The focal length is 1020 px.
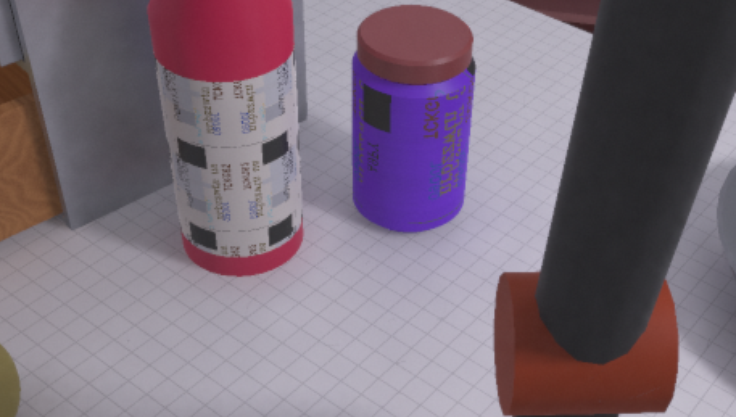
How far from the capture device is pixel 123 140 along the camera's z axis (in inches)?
23.71

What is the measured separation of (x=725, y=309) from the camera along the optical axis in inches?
22.12

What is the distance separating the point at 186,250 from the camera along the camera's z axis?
59.4cm

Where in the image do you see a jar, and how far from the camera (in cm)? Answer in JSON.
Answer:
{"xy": [411, 116], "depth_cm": 55.0}

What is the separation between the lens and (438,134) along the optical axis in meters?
0.561

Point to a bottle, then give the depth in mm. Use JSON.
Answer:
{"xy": [227, 84], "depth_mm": 500}
